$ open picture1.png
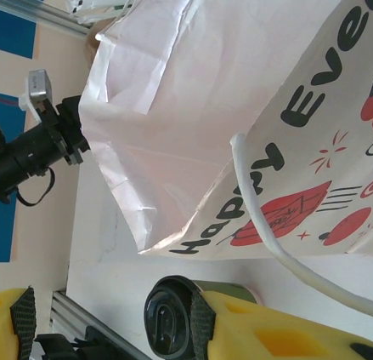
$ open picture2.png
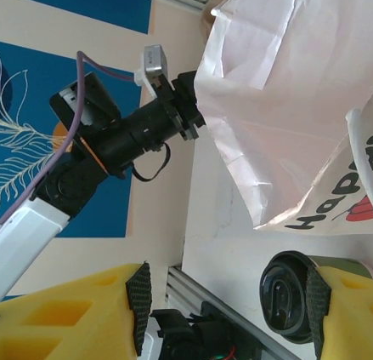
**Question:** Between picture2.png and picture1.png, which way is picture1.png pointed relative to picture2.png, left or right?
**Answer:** Right.

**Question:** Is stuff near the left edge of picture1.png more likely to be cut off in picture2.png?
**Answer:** No.

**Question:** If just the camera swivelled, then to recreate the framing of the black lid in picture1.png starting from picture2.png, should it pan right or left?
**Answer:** Right.

